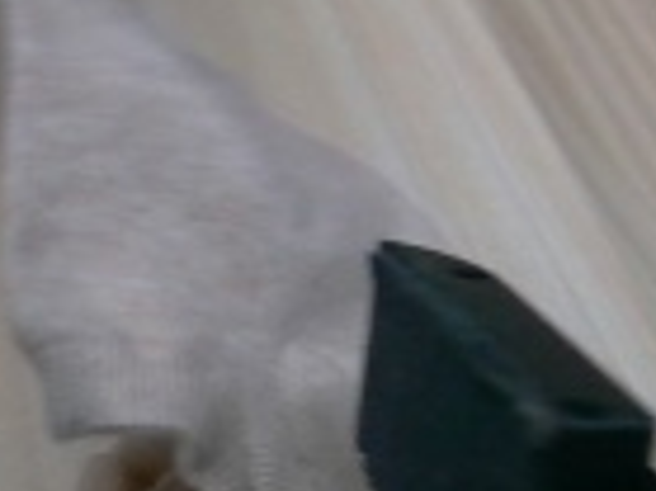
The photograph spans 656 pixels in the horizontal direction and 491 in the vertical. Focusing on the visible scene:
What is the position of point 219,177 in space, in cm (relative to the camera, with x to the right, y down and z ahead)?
(-1.6, -1.0, 15.0)

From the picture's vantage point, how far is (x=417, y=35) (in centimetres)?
23.9

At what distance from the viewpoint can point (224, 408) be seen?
0.469 ft

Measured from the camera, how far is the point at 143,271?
0.466 feet

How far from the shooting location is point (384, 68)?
23.1cm

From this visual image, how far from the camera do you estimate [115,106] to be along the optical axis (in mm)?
149

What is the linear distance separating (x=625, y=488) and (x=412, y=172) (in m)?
0.143

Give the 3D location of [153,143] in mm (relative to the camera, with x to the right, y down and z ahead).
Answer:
(-26, -15, 149)

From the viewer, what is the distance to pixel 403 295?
9.6 centimetres

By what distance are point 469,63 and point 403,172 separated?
3.5 cm

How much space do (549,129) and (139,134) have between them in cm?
10.6

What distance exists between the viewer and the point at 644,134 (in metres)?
0.231

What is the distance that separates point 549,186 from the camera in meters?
0.220

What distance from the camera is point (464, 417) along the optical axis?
85 millimetres

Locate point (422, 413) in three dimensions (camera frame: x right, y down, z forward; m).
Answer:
(0.007, 0.014, 0.092)
